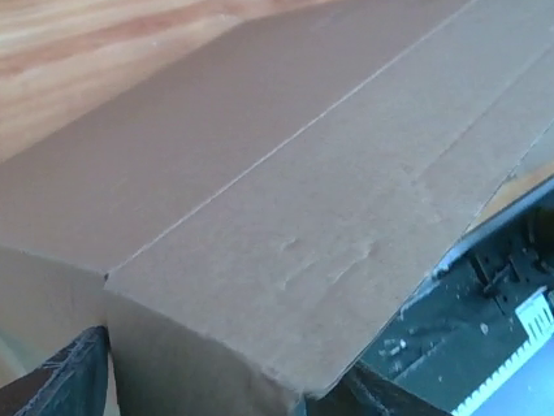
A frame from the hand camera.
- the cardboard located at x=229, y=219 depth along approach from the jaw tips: 24 millimetres.
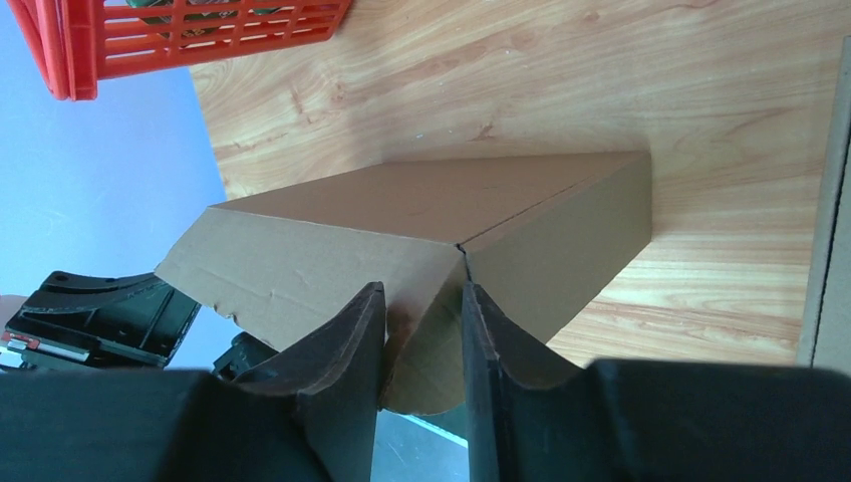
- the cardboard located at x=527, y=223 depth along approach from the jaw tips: 30 millimetres.
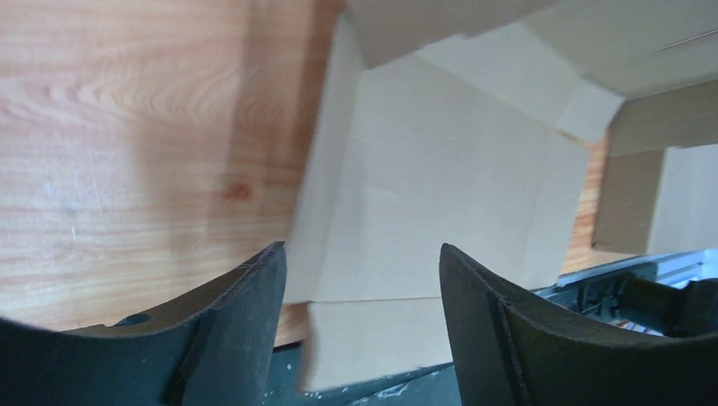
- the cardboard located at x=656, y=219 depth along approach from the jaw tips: 166 millimetres.
